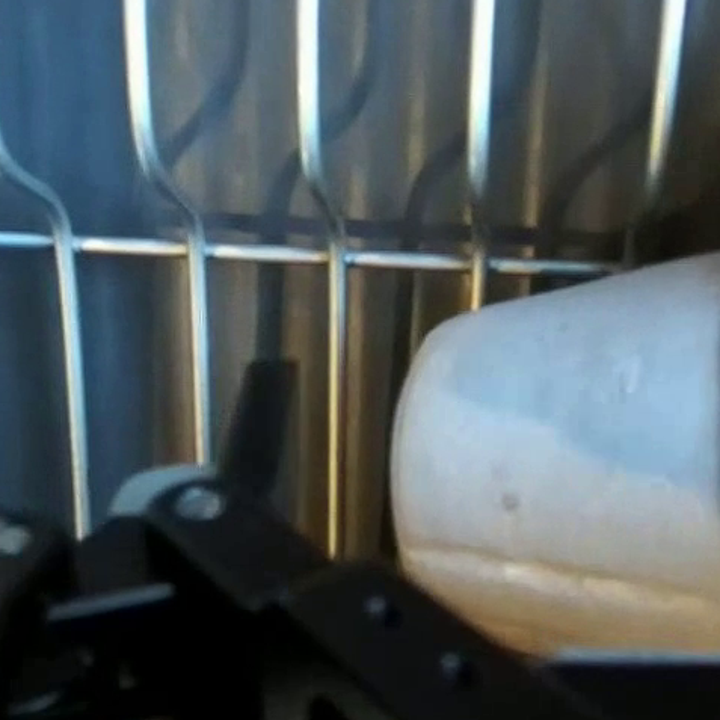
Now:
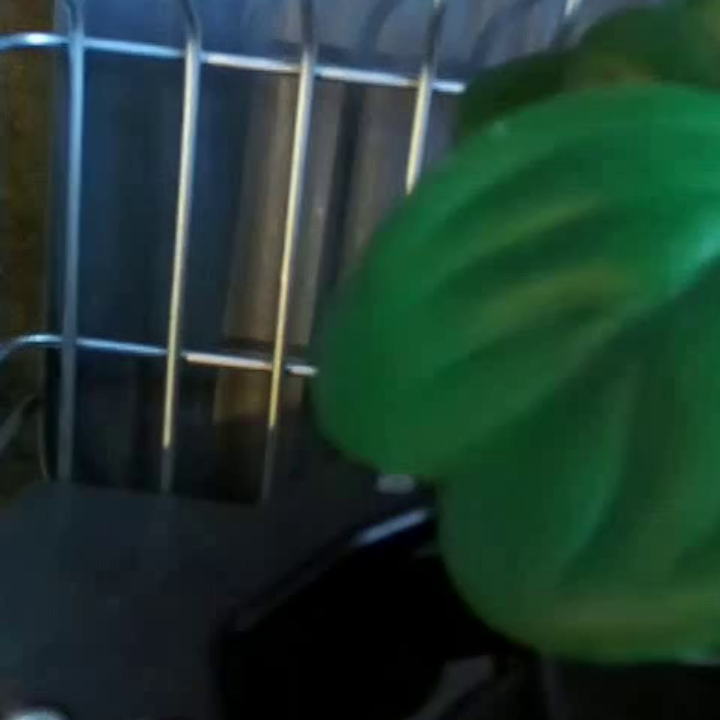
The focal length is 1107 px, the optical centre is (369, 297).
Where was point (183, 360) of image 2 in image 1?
hidden
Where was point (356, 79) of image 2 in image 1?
[259, 257]
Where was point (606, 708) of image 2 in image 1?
on the gripper
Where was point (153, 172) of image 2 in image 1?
[51, 370]
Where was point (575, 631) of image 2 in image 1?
on the gripper
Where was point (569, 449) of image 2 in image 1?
on the gripper
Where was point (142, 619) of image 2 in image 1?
on the gripper
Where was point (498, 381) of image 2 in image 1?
moved
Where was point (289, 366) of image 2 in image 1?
hidden
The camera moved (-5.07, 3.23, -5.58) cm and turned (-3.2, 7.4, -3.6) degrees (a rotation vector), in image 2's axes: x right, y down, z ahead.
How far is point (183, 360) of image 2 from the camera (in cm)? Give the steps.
In image 1: hidden, so can't triangulate
Estimated depth ≈ 32.4 cm
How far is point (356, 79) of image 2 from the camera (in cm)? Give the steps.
In image 1: (259, 257)
Lens distortion: small
Without the rotation = (259, 257) rotated by (3.2, -7.4, 3.6) degrees = (116, 182)
Disparity in x = 116 - 356 = -240 px
Pixels from centre = 116 - 369 = -253 px
Depth = (focal length * move right - pixels from centre * move ahead) / disparity = (1107 * (-5.07) - (-253) * (-5.58)) / (-240) = (-5612.49 - 1411.74) / (-240) = -7024.23 / (-240) = 29.3 cm
